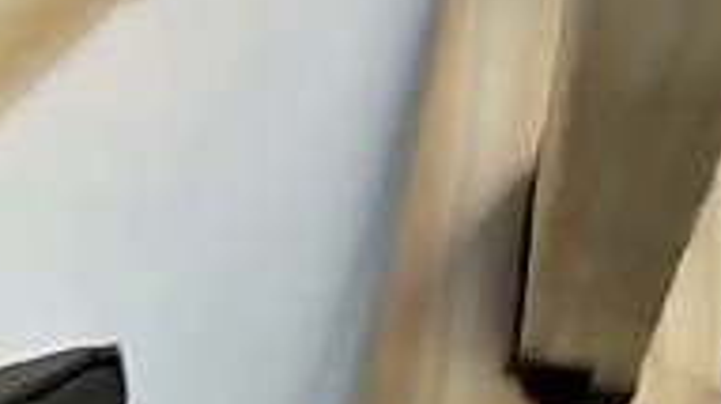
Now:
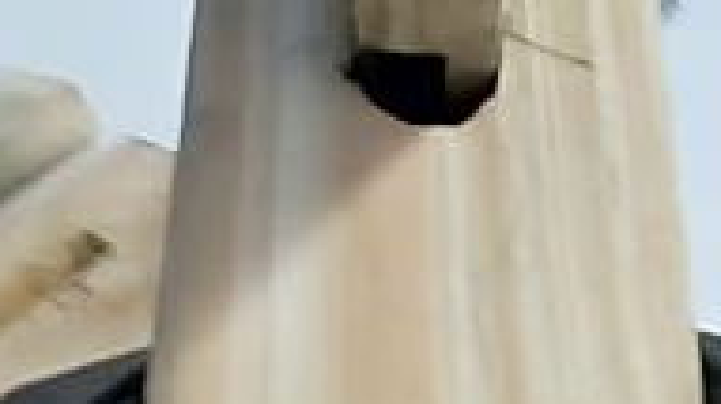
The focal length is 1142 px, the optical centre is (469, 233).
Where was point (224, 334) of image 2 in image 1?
moved
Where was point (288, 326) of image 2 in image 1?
moved
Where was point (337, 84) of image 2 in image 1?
moved
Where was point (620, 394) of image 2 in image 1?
moved
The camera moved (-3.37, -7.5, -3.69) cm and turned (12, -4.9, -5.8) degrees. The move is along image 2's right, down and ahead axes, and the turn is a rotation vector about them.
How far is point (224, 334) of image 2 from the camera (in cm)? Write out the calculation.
Same point in image 1: it moved, so can't triangulate
Depth ~ 8.4 cm
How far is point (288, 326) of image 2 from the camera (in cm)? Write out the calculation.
Same point in image 1: it moved, so can't triangulate
Depth ~ 8.4 cm
